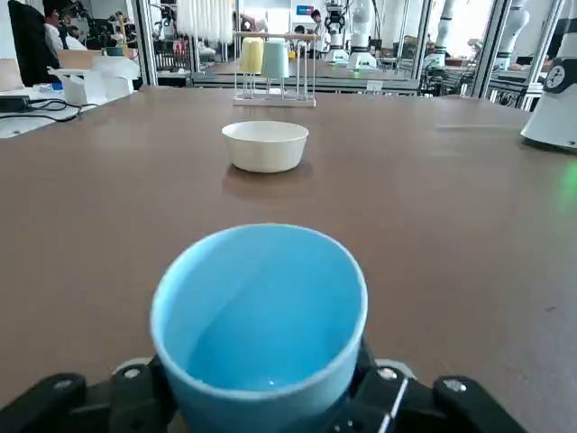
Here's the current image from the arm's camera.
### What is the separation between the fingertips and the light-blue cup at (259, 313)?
Approximately 0.012 meters.

